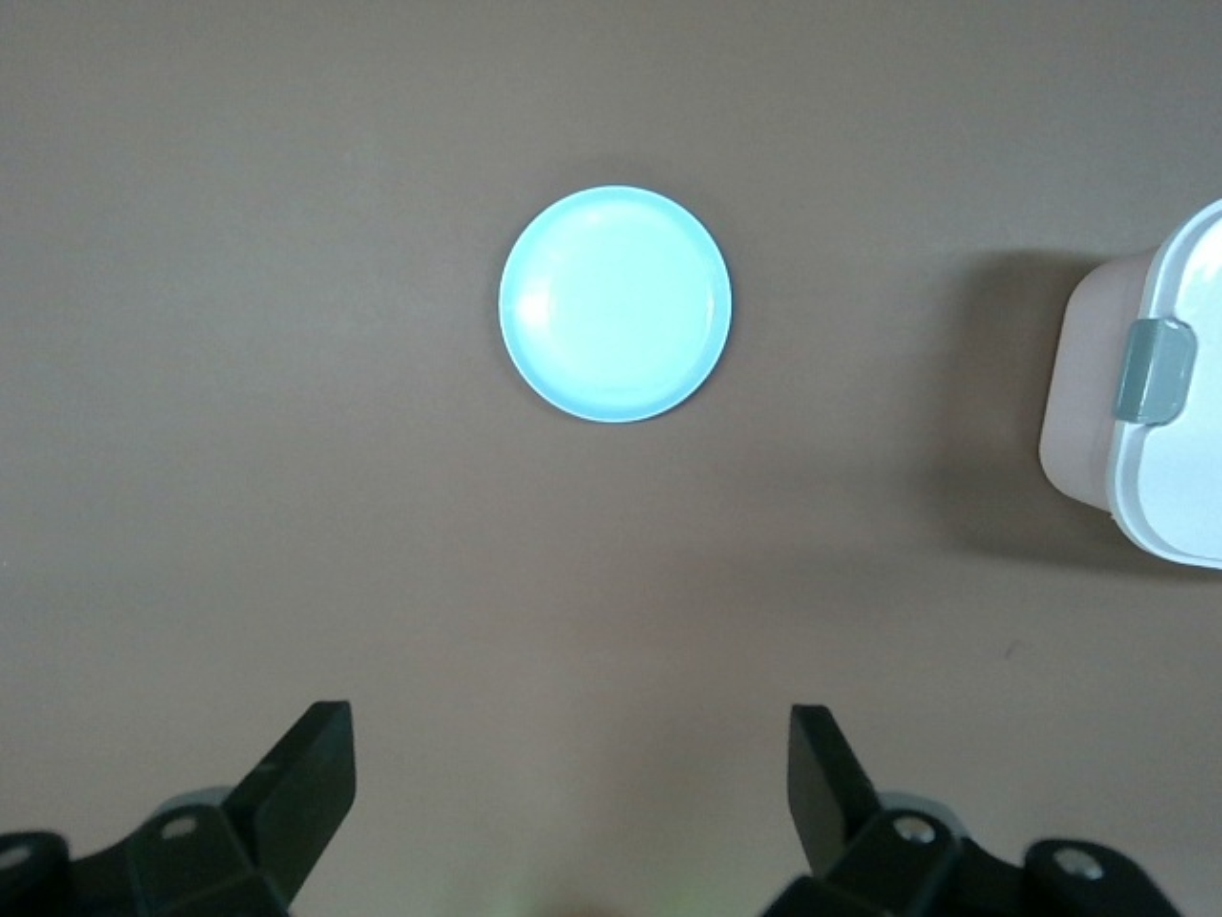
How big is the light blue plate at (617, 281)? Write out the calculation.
Actual span ≈ 18.4 cm
Edges: (615, 188), (615, 421)
Span in pixels = 421 - 188 = 233 px
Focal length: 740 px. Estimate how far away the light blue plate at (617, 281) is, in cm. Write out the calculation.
Depth = focal length * actual span / span in pixels = 740 * 18.4 / 233 = 58.4 cm
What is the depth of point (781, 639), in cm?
64.4
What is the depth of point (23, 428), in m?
0.62
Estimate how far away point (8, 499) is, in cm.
63.2
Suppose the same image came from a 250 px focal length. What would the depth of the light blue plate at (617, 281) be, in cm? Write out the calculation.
Depth = focal length * actual span / span in pixels = 250 * 18.4 / 233 = 19.7 cm
